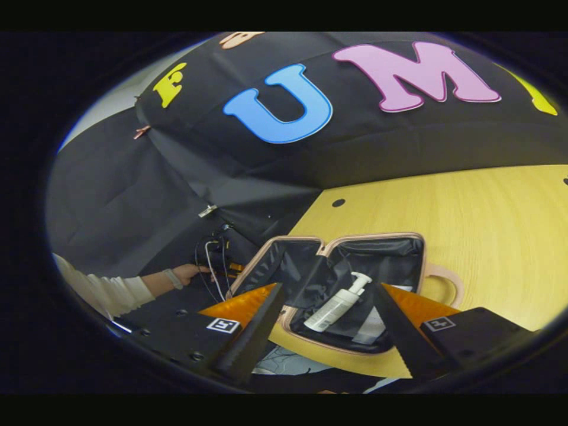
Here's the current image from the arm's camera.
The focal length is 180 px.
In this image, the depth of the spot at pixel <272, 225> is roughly 83.0 cm.
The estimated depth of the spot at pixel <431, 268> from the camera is 22.3 cm.
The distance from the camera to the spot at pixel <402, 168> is 50.9 cm.
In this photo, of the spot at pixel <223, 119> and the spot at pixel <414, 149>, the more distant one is the spot at pixel <223, 119>.
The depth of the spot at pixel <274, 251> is 50.4 cm.
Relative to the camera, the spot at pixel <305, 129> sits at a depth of 53.0 cm.
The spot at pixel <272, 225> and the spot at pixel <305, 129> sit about 49.3 cm from each other.
